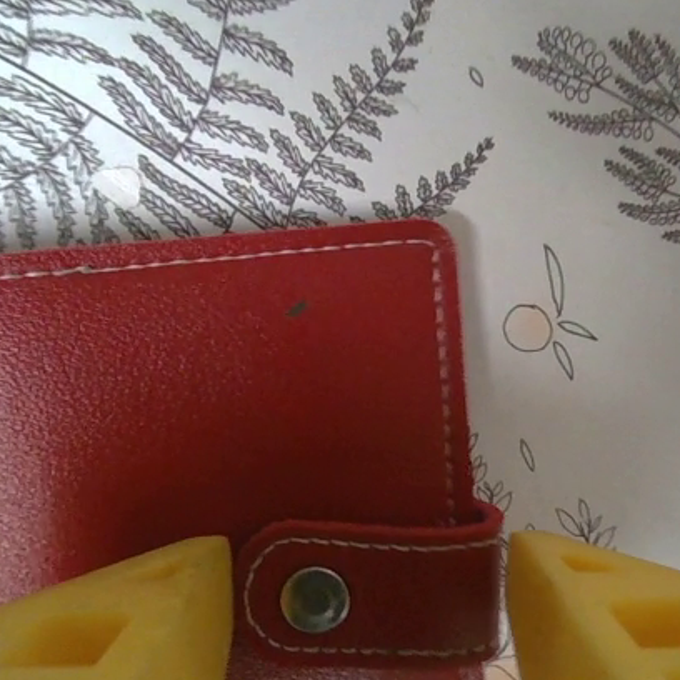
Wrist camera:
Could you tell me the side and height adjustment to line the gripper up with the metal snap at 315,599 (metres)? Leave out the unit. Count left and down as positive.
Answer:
0.008, 0.000
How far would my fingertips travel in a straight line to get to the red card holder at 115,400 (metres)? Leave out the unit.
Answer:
0.043
